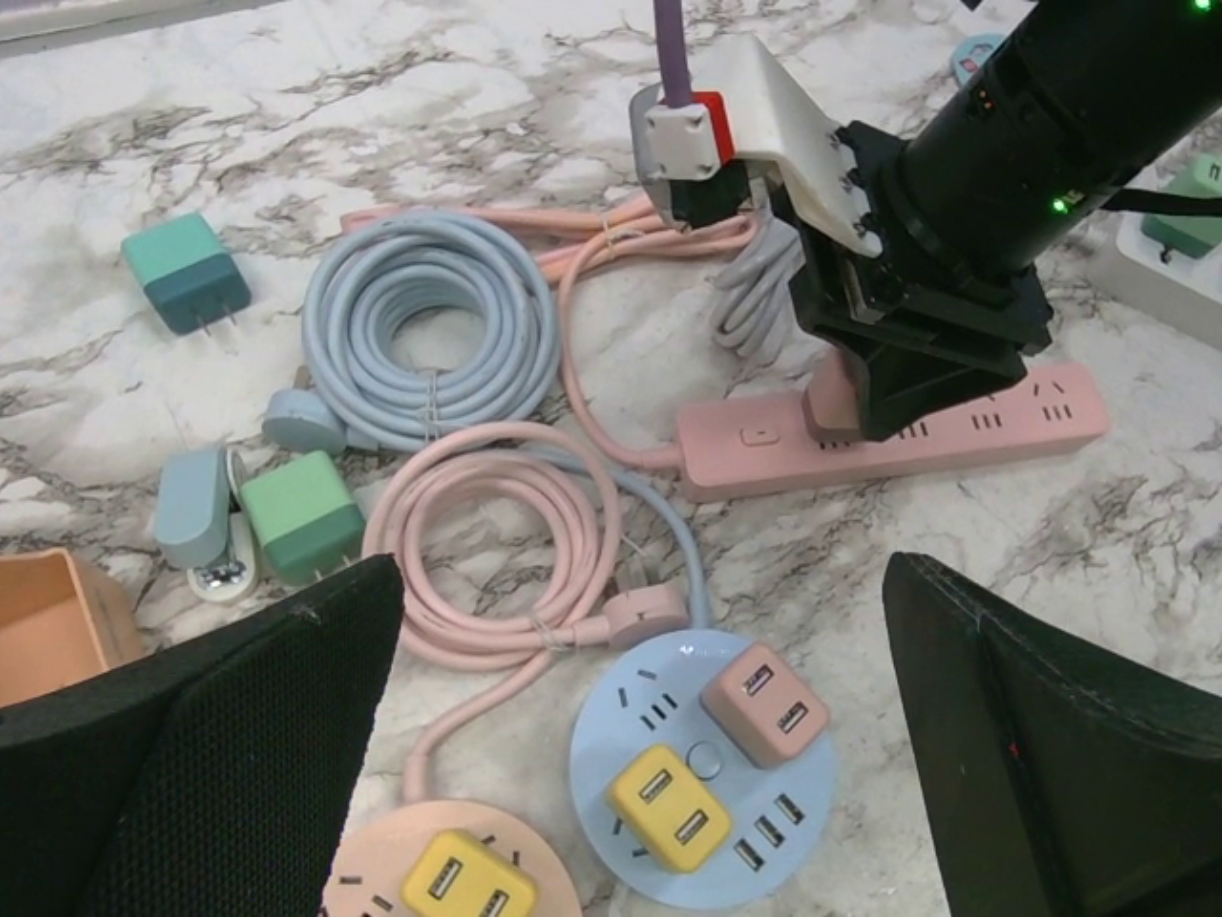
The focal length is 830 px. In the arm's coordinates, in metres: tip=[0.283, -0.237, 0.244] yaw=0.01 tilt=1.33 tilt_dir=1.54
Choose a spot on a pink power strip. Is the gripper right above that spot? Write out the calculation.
Pink power strip: at (751, 453)
Going straight down, the gripper lands at: (588, 733)
Offset right in the picture ≈ 0.071 m
Offset up in the picture ≈ 0.128 m
Picture right, in the arm's axes = (cos(yaw), sin(yaw)) = (cos(0.01), sin(0.01)) = (1.000, 0.010)
Picture up, in the arm's axes = (-sin(yaw), cos(yaw)) = (-0.010, 1.000)
Move = offset right * picture right + offset up * picture up = 0.071 * (1.000, 0.010) + 0.128 * (-0.010, 1.000) = (0.070, 0.129) m
New position = tip + move = (0.283, -0.237) + (0.070, 0.129) = (0.353, -0.108) m
Length of the move = sqrt(0.070^2 + 0.129^2) = 0.147 m
Lined up (within 0.02 m)? 0.147 >= 0.02, so no
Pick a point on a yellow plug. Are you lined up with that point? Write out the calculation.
Yellow plug: at (661, 801)
Going straight down, the gripper lands at: (588, 733)
Offset right in the picture ≈ 0.023 m
Offset up in the picture ≈ -0.028 m
Picture right, in the arm's axes = (cos(yaw), sin(yaw)) = (cos(0.01), sin(0.01)) = (1.000, 0.010)
Picture up, in the arm's axes = (-sin(yaw), cos(yaw)) = (-0.010, 1.000)
Move = offset right * picture right + offset up * picture up = 0.023 * (1.000, 0.010) + (-0.028) * (-0.010, 1.000) = (0.023, -0.028) m
New position = tip + move = (0.283, -0.237) + (0.023, -0.028) = (0.306, -0.265) m
Length of the move = sqrt(0.023^2 + (-0.028)^2) = 0.036 m
Lined up (within 0.02 m)? 0.036 >= 0.02, so no
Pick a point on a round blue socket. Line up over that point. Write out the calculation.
Round blue socket: at (644, 711)
Going straight down, the gripper lands at: (588, 733)
Offset right in the picture ≈ 0.022 m
Offset up in the picture ≈ 0.009 m
Picture right, in the arm's axes = (cos(yaw), sin(yaw)) = (cos(0.01), sin(0.01)) = (1.000, 0.010)
Picture up, in the arm's axes = (-sin(yaw), cos(yaw)) = (-0.010, 1.000)
Move = offset right * picture right + offset up * picture up = 0.022 * (1.000, 0.010) + 0.009 * (-0.010, 1.000) = (0.022, 0.009) m
New position = tip + move = (0.283, -0.237) + (0.022, 0.009) = (0.305, -0.228) m
Length of the move = sqrt(0.022^2 + 0.009^2) = 0.024 m
Lined up already (within 0.02 m)? 0.024 >= 0.02, so no
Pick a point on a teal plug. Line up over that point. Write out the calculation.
Teal plug: at (178, 258)
Going straight down, the gripper lands at: (588, 733)
Offset right in the picture ≈ -0.203 m
Offset up in the picture ≈ 0.213 m
Picture right, in the arm's axes = (cos(yaw), sin(yaw)) = (cos(0.01), sin(0.01)) = (1.000, 0.010)
Picture up, in the arm's axes = (-sin(yaw), cos(yaw)) = (-0.010, 1.000)
Move = offset right * picture right + offset up * picture up = -0.203 * (1.000, 0.010) + 0.213 * (-0.010, 1.000) = (-0.205, 0.211) m
New position = tip + move = (0.283, -0.237) + (-0.205, 0.211) = (0.078, -0.026) m
Length of the move = sqrt((-0.205)^2 + 0.211^2) = 0.294 m
Lined up already (within 0.02 m)? 0.294 >= 0.02, so no
